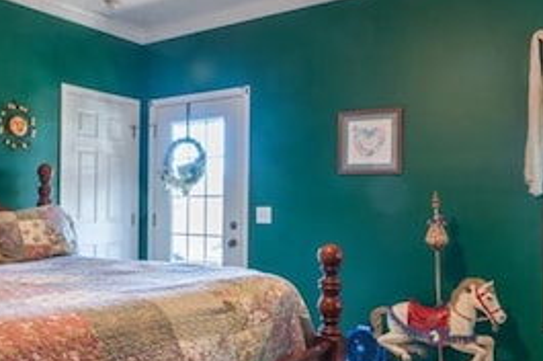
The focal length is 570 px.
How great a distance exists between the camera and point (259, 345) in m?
2.34

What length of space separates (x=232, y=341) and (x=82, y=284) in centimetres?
68

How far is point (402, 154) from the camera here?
397 cm

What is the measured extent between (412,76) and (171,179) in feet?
6.84

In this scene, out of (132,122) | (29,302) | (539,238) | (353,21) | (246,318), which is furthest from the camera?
(132,122)

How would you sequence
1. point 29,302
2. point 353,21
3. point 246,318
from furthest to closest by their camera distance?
1. point 353,21
2. point 246,318
3. point 29,302

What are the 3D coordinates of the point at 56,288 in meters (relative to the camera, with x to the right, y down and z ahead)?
(-0.87, 0.43, 2.20)

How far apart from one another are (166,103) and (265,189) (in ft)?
4.06

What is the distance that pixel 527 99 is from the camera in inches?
141

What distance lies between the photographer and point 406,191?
3.95m

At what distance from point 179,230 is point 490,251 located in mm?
2415

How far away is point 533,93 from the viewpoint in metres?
3.55

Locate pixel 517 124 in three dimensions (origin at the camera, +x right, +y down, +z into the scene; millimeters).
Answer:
(1420, -332, 3630)

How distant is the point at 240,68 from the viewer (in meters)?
4.61

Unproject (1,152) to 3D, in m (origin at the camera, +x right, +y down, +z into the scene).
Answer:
(-1.93, -0.20, 3.87)

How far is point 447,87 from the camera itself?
3.85 metres

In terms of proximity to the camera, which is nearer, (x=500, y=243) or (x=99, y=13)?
(x=500, y=243)

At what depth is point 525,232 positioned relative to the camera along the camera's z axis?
3584 millimetres

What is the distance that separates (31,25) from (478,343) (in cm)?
367

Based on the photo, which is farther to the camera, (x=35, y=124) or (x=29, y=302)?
(x=35, y=124)

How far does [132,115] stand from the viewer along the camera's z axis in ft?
16.3

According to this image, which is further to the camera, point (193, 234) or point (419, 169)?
point (193, 234)

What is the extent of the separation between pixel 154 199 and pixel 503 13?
2994 millimetres
